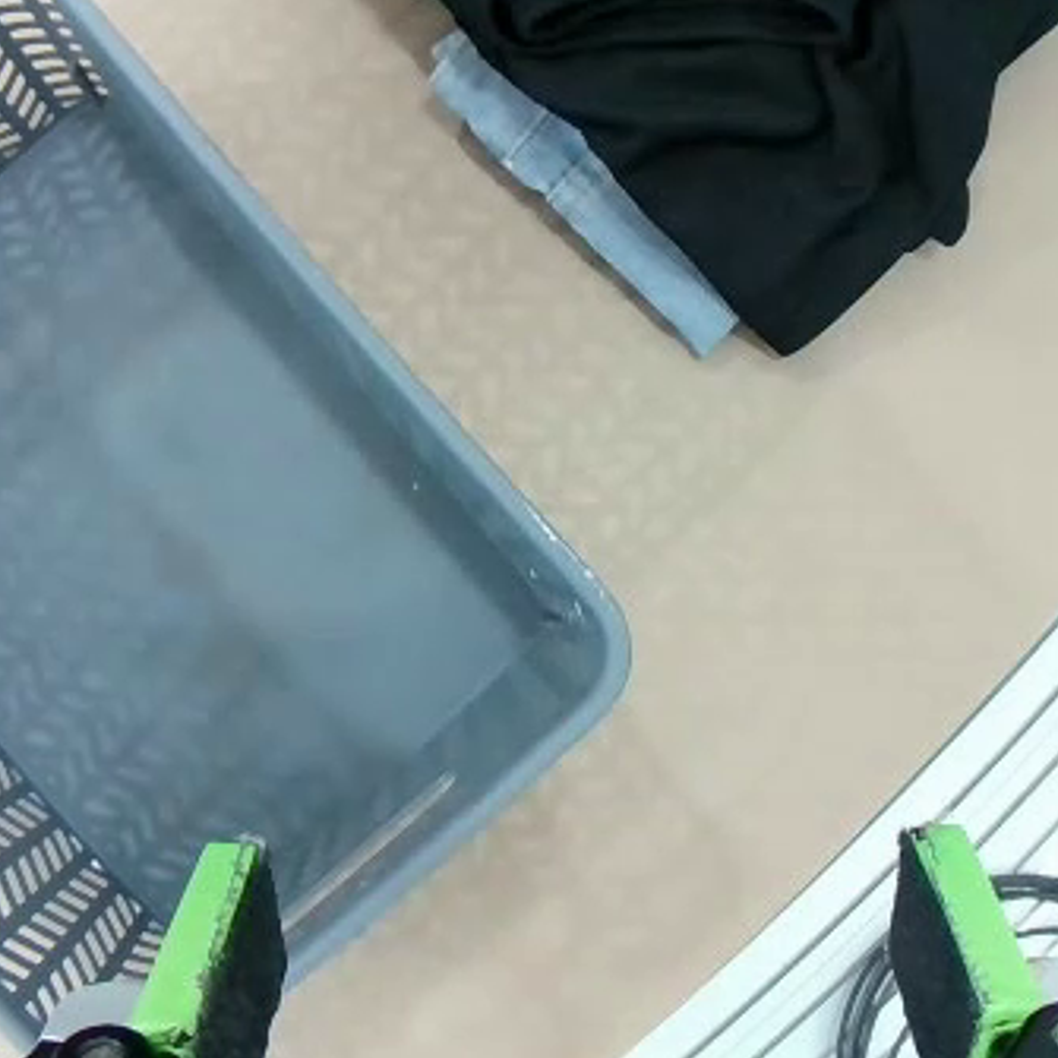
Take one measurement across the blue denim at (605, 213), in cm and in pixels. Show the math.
Actual size: about 15.4 cm
Edges: (437, 45), (725, 333)
Size in the image = sqrt((725 - 437)^2 + (333 - 45)^2) = 407 px
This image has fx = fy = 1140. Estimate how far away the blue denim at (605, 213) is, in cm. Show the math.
Depth = focal length * actual size / size in the image = 1140 * 15.4 / 407 = 43.1 cm
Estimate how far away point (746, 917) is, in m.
0.43
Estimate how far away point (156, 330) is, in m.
0.41
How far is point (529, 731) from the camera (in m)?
0.32
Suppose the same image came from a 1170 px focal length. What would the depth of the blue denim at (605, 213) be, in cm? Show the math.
Depth = focal length * actual size / size in the image = 1170 * 15.4 / 407 = 44.3 cm
